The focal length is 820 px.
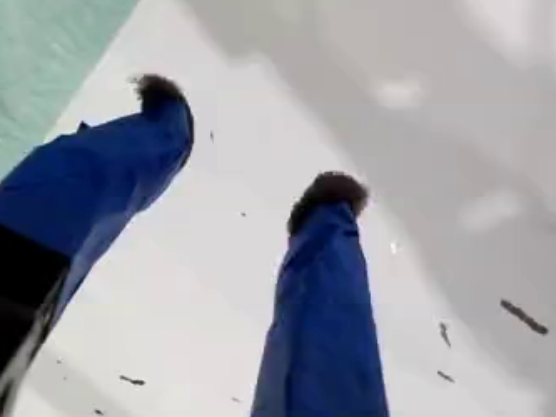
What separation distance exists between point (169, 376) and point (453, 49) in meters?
0.167

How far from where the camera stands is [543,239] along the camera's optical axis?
20.8 cm

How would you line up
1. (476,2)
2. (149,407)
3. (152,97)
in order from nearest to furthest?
(476,2) → (152,97) → (149,407)

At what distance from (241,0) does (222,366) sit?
133mm

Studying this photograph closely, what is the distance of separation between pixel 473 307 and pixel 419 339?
0.022m

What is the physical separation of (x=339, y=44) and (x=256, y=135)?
38 mm

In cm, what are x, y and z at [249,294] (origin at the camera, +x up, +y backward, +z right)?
(-2.7, -25.9, -0.9)

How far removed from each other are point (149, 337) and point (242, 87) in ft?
0.372

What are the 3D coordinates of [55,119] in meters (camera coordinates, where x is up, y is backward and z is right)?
(0.027, -0.250, -0.067)

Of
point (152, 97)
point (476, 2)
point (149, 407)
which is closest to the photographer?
point (476, 2)

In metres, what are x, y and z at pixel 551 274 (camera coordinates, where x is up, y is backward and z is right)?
(-0.017, -0.212, 0.071)

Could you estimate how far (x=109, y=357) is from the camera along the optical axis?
0.308 meters

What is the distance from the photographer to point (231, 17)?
209 mm

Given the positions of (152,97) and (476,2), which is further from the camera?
(152,97)

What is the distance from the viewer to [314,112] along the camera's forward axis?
214 mm

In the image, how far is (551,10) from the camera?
0.178 metres

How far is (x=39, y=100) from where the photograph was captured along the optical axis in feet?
0.817

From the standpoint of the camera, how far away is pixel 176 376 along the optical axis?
0.298 meters

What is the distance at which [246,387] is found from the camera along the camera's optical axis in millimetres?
285

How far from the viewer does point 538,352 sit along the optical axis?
8.94 inches

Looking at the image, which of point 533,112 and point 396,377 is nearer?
point 533,112

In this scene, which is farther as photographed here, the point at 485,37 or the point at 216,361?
the point at 216,361

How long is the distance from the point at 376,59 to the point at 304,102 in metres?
0.024
